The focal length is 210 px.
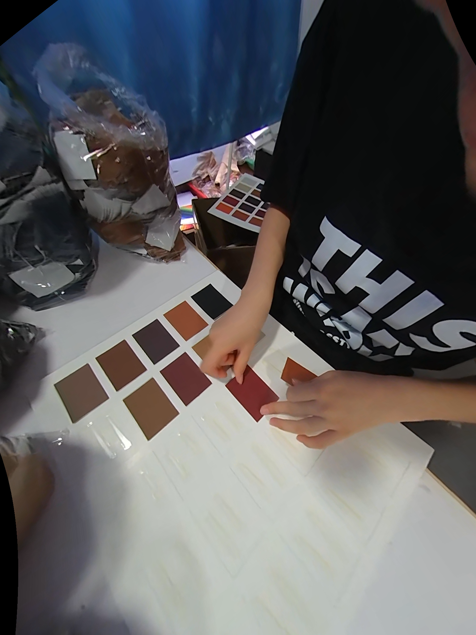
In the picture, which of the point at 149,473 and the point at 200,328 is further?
the point at 200,328

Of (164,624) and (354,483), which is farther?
(354,483)

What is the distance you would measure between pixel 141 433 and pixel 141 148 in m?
0.399

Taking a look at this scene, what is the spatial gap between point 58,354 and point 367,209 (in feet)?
1.512

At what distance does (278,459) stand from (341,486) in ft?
0.260

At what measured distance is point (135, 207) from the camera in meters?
0.354

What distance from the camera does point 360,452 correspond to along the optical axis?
0.896ft

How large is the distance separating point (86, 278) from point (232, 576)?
1.542 ft

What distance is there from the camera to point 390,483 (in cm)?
25.6

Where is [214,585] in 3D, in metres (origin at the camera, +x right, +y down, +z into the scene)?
(-0.023, 0.267, 0.210)

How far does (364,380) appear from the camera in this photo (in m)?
0.250

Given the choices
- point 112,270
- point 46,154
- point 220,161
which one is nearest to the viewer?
point 46,154

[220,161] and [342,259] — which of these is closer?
[342,259]

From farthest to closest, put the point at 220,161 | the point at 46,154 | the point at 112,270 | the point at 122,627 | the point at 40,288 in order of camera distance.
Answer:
the point at 220,161 > the point at 112,270 > the point at 40,288 > the point at 46,154 > the point at 122,627

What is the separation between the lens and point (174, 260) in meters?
0.445

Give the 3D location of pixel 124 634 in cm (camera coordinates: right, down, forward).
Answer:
(-10.5, 29.2, 19.4)

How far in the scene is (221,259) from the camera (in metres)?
0.790

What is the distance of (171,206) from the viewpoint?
1.349ft

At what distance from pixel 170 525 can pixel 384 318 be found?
335 millimetres

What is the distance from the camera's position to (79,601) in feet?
0.661

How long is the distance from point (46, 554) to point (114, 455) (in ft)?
0.297

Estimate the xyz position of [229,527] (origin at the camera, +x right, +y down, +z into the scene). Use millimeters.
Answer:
(-9, 231, 232)

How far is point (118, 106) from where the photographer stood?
1.260ft
